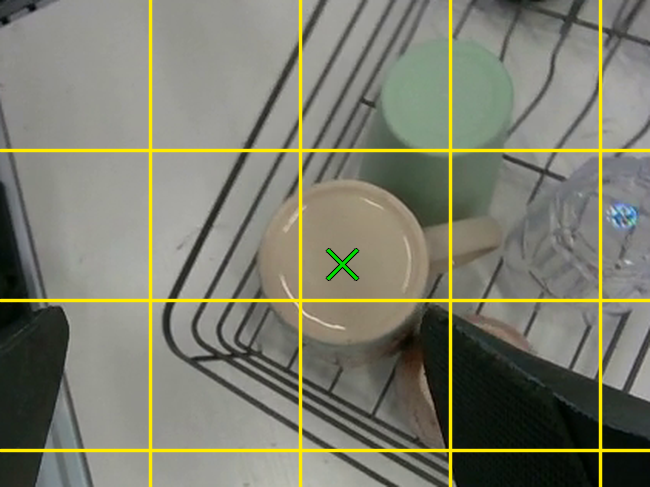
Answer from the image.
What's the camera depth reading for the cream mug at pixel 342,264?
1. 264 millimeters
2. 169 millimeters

1.

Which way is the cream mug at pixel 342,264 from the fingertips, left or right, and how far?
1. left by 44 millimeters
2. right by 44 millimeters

2.

